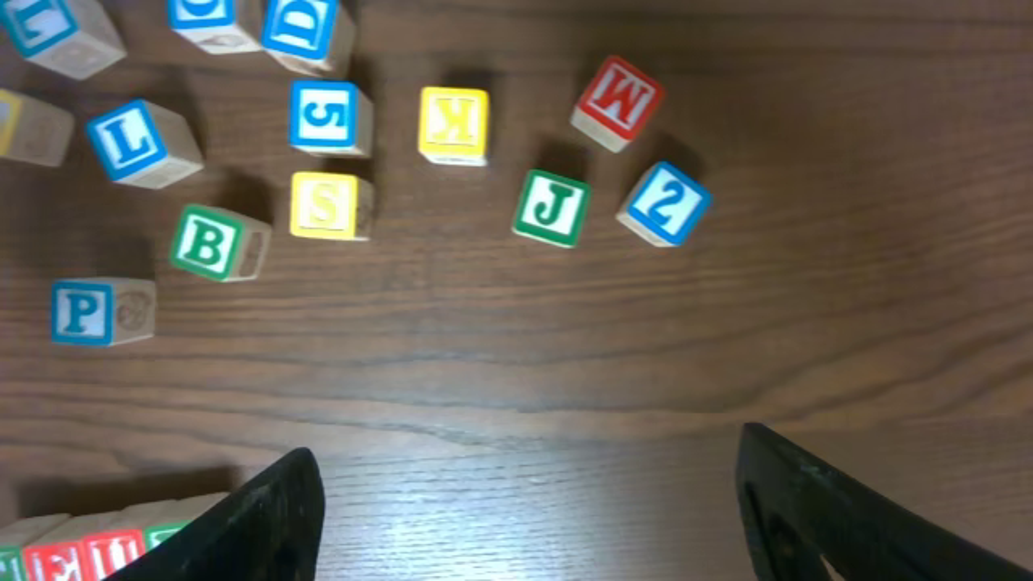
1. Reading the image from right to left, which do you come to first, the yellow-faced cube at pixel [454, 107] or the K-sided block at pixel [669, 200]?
The K-sided block.
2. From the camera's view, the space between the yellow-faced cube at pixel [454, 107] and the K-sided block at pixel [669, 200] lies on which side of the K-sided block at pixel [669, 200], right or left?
Left.
